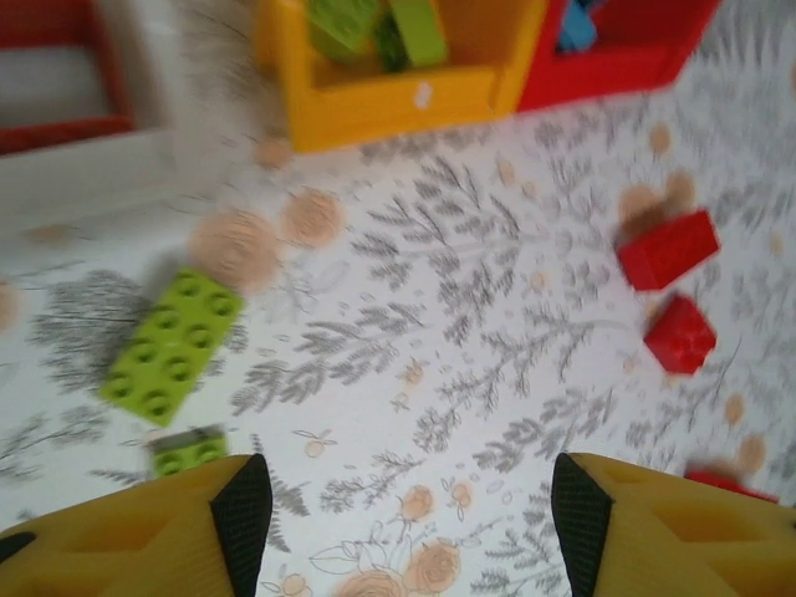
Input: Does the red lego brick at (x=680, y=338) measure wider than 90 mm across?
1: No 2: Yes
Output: 1
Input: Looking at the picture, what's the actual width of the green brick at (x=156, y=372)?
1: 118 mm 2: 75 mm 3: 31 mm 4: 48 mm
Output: 3
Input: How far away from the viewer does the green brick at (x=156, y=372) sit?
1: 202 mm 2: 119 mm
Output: 1
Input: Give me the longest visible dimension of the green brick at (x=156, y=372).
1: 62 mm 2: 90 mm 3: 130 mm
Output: 1
